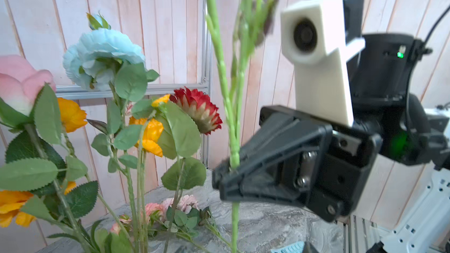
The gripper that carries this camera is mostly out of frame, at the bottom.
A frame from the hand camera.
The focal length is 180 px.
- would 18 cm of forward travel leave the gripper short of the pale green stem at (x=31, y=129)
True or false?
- false
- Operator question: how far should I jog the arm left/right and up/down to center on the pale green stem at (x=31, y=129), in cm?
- left 20.1 cm; up 2.6 cm
